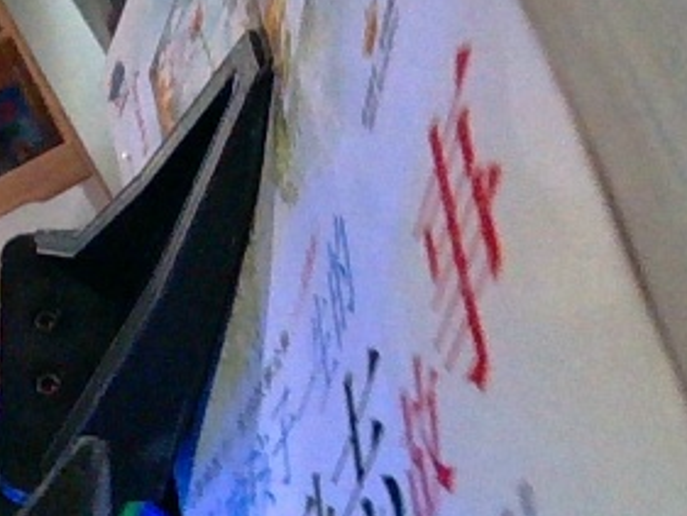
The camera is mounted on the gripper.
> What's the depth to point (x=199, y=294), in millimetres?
172
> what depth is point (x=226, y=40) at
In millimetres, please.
183
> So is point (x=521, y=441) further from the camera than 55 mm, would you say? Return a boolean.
True
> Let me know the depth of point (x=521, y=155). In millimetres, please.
92
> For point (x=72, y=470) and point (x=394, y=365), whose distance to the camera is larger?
point (x=394, y=365)
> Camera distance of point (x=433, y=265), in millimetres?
106
